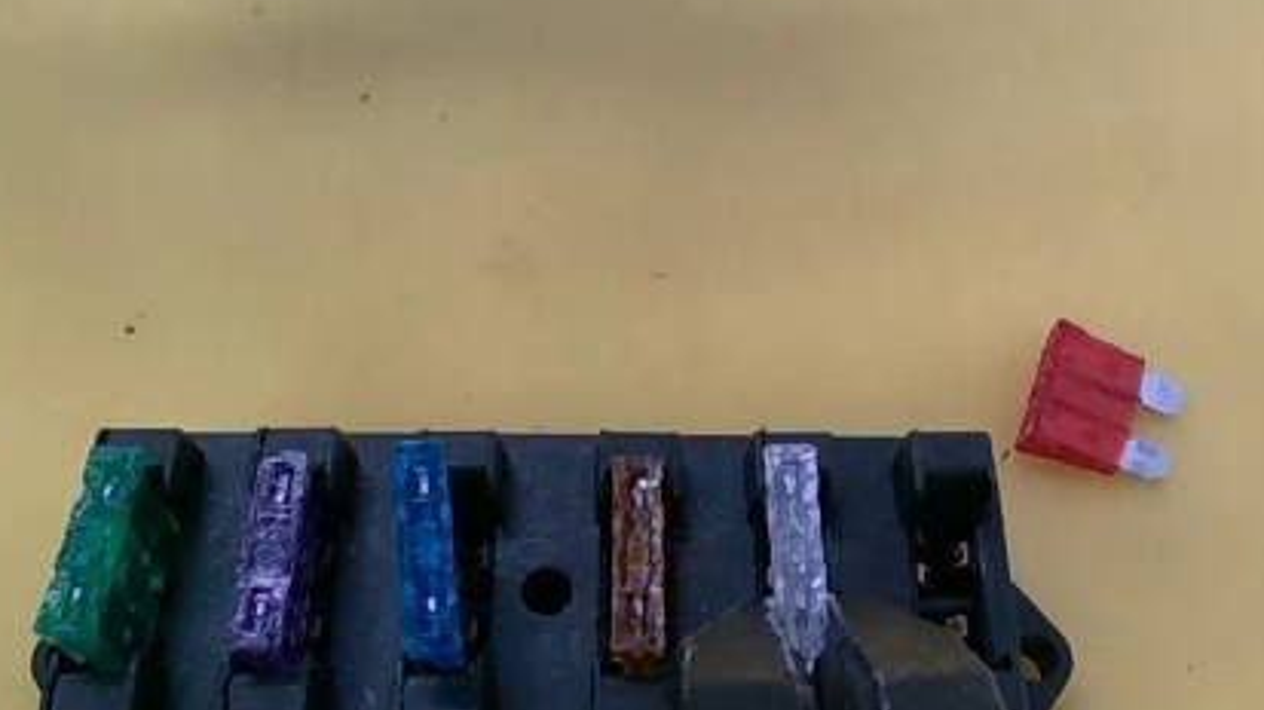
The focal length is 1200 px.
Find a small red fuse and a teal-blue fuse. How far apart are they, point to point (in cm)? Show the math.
Small red fuse: at (1088, 393), depth: about 15.8 cm
Teal-blue fuse: at (423, 491), depth: about 11.3 cm
Gap across the image: about 7.9 cm
Depth gap = 15.8 - 11.3 = 4.5 cm
Straight-line distance = sqrt(gap across the image^2 + depth gap^2) = sqrt(7.9^2 + 4.5^2) = 9.1 cm
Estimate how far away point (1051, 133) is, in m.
0.19
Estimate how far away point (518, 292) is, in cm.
16.7
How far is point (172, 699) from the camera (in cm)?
11.4
